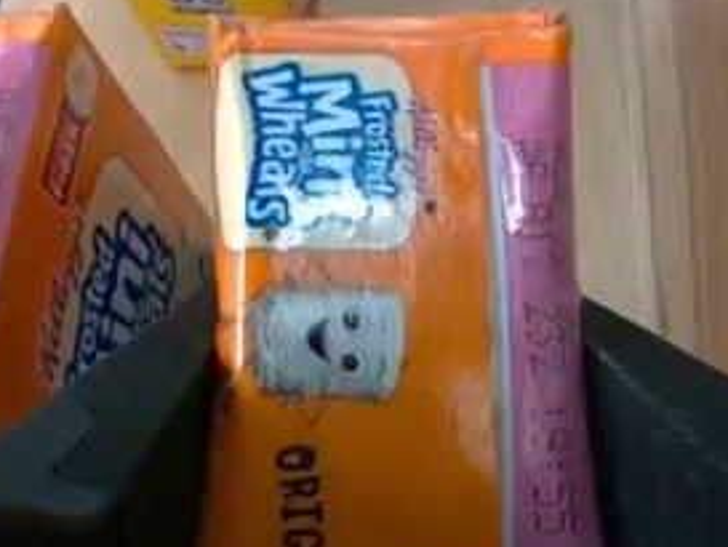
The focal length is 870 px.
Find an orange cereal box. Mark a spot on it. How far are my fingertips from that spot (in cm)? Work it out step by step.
Where the fingertips would meet: pixel (395, 321), depth ~ 11.0 cm
Orange cereal box: pixel (401, 518), depth ~ 8.0 cm
Forward = object depth - fingertip depth = 8.0 - 11.0 = -3.0 cm
Right of the fingertips ~ -0.2 cm
Down from the fingertips ~ 1.3 cm
Distance = sqrt(forward**2 + right**2 + down**2) = sqrt((-3.0)**2 + (-0.2)**2 + 1.3**2) = 3.3 cm
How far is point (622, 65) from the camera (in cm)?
22.9
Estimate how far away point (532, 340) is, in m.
0.083
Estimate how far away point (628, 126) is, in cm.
22.2
